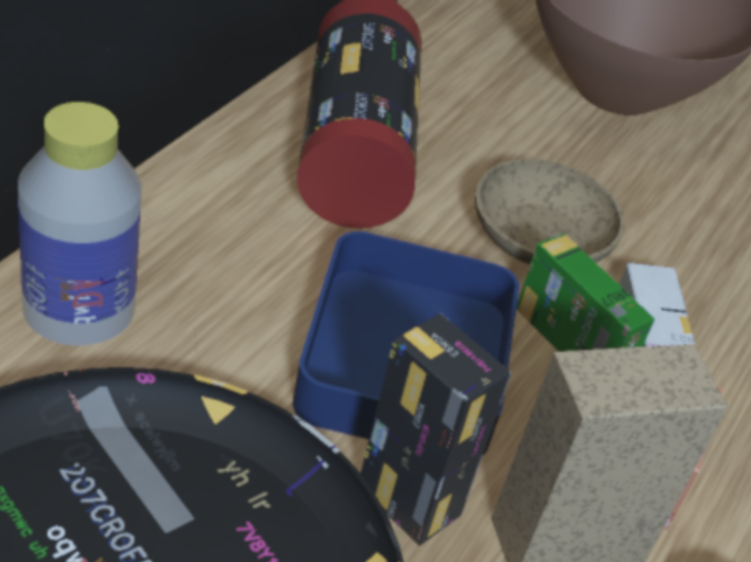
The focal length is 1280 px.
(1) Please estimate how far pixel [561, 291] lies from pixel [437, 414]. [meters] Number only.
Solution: 0.157
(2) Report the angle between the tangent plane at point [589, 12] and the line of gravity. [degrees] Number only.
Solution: 37
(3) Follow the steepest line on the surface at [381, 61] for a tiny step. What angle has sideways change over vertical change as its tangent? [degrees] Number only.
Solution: 81
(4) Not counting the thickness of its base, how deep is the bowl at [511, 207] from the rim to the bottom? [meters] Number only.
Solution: 0.020
